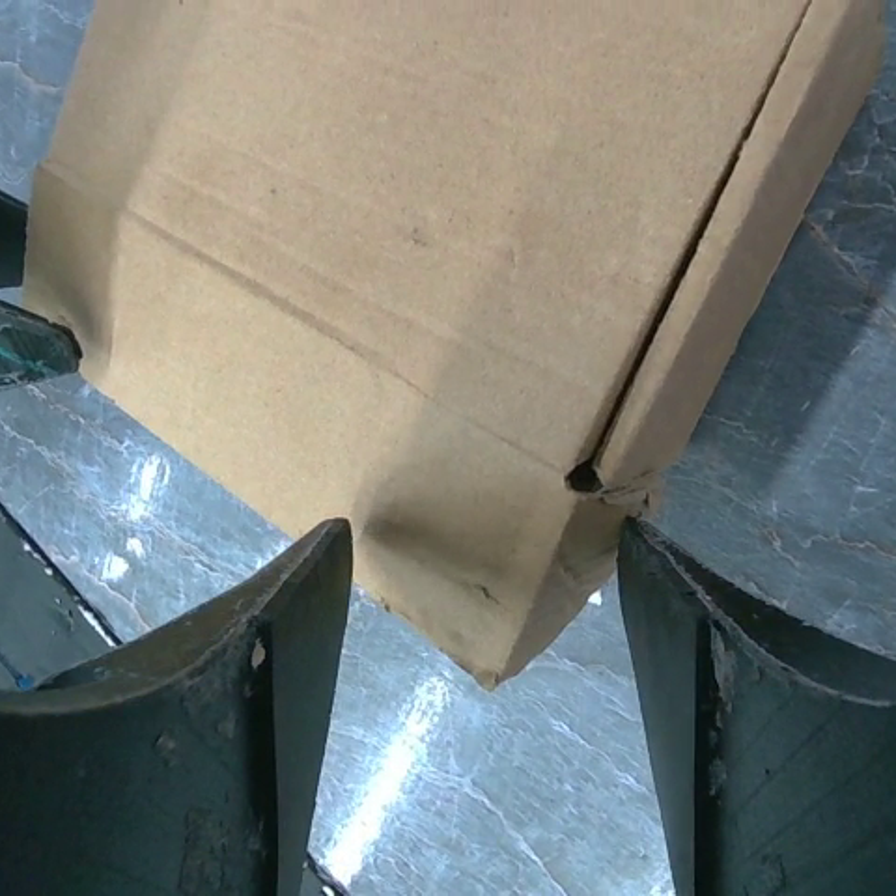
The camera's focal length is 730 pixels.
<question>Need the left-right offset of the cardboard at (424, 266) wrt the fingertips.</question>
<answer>My estimate is 0.010 metres left.</answer>
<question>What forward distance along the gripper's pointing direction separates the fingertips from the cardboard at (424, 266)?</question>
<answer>Something like 0.035 metres.</answer>
